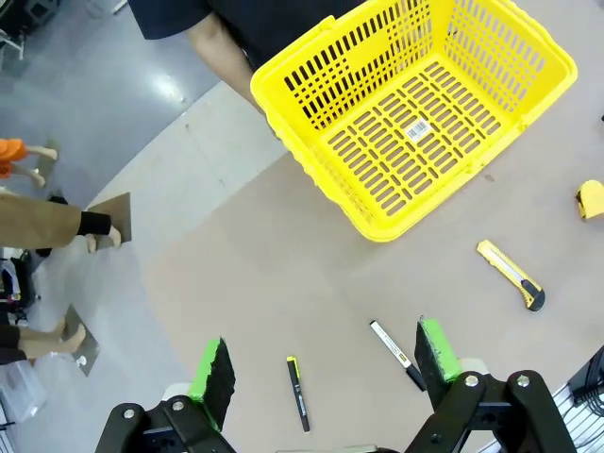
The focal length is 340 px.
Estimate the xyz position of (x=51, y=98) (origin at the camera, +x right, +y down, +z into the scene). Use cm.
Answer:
(-214.3, -119.3, 211.6)

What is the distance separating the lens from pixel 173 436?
9.1 cm

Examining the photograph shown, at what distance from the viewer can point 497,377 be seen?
0.445 m

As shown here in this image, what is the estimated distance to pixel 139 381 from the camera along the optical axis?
1.615 meters

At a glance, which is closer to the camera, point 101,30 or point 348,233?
point 348,233

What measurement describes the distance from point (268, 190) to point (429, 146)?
0.910 feet

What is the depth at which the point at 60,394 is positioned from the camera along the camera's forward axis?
1.779m

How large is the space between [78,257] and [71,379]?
839 millimetres

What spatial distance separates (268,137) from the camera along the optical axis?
1.556 meters

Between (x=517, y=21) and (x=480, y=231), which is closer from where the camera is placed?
(x=517, y=21)

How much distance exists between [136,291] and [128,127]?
987 mm

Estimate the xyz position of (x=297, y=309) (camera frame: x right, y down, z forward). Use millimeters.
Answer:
(-13, 109, 533)

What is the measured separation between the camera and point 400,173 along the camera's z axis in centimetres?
51.7

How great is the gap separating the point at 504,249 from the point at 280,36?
19.87 inches

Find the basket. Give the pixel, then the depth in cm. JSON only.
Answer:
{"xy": [415, 113], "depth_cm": 51.8}

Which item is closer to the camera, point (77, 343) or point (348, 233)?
point (348, 233)

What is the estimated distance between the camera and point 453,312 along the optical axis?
0.476 metres

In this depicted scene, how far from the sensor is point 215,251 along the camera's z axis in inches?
22.79
